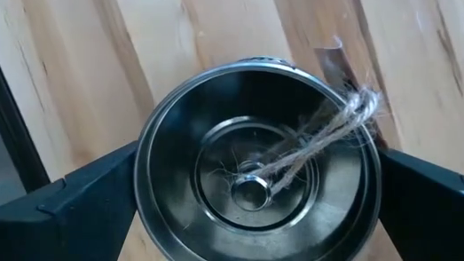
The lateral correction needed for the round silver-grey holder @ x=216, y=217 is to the left.
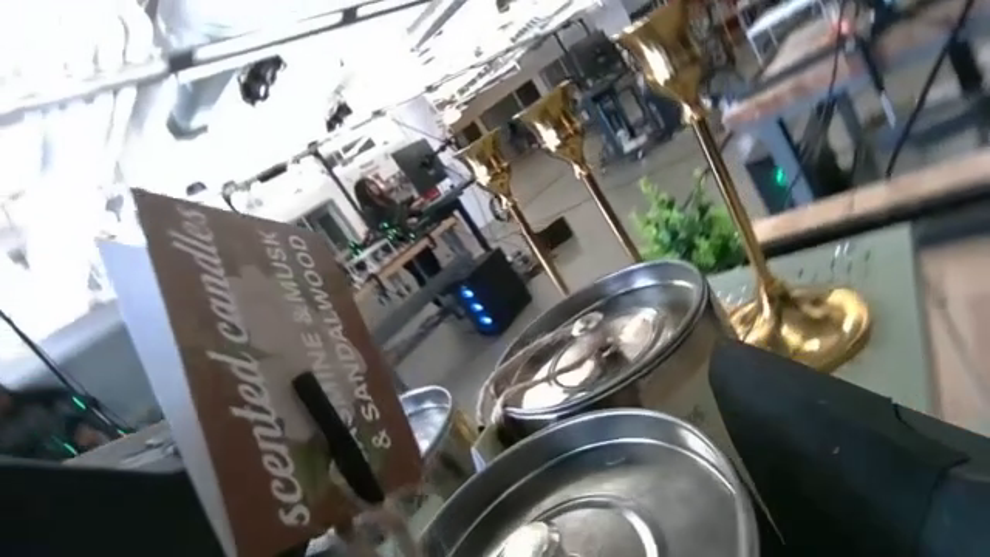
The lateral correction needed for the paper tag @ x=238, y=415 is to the left.
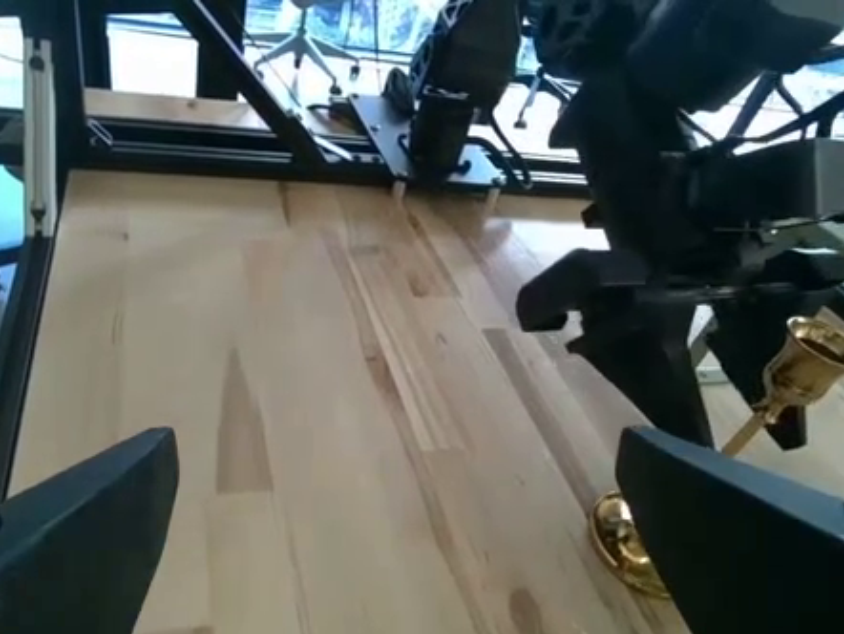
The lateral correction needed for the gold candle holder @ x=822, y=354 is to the right.
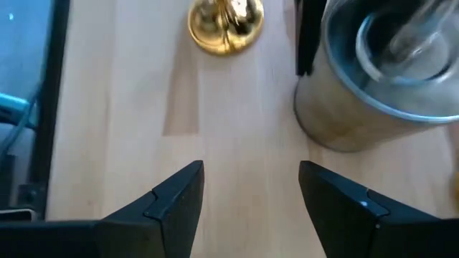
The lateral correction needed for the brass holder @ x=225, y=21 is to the left.
